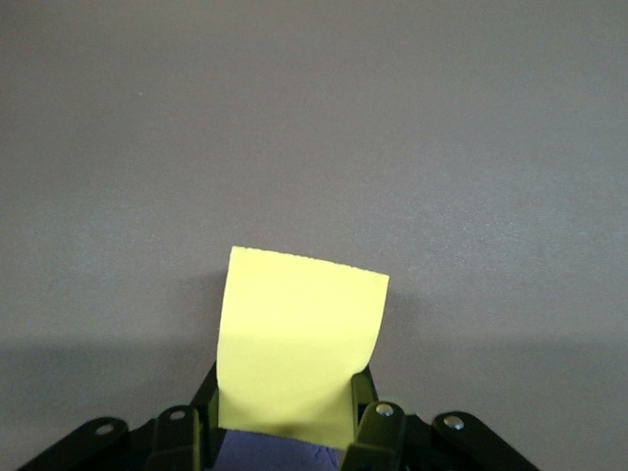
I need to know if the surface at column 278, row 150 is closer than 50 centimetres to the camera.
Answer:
Yes
